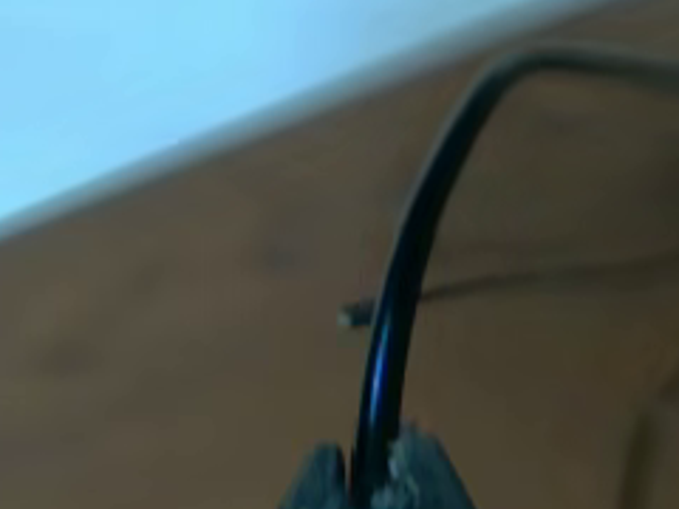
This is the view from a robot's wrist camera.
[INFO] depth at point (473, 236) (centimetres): 49.4
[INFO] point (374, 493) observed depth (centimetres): 8.2
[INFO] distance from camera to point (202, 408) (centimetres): 49.3
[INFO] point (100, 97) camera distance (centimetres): 49.6
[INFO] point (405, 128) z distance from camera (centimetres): 53.4
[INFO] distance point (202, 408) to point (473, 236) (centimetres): 17.1
